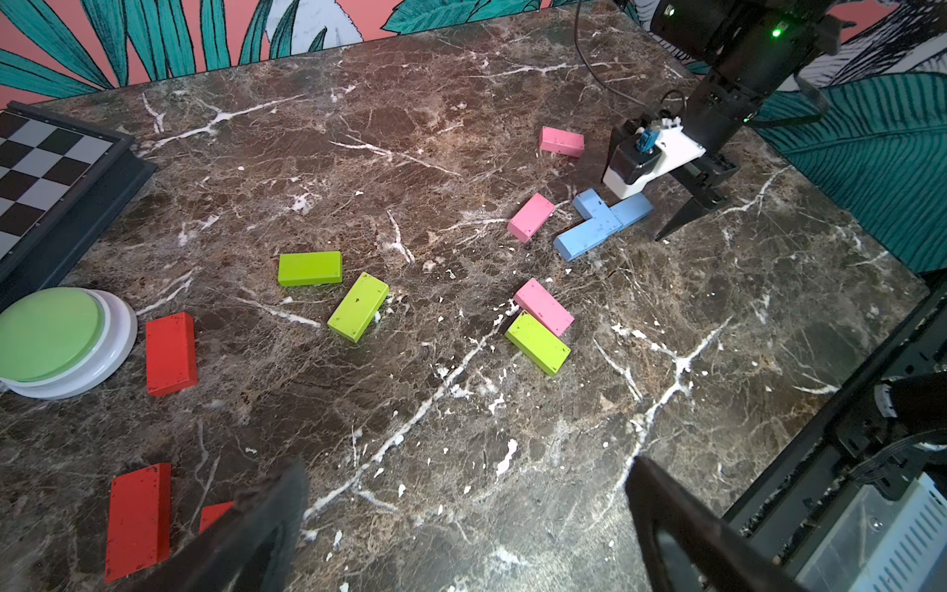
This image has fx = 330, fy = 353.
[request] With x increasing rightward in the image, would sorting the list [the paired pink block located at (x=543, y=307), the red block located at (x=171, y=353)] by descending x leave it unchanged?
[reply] yes
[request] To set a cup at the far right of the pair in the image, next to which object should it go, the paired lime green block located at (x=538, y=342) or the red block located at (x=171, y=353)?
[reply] the paired lime green block
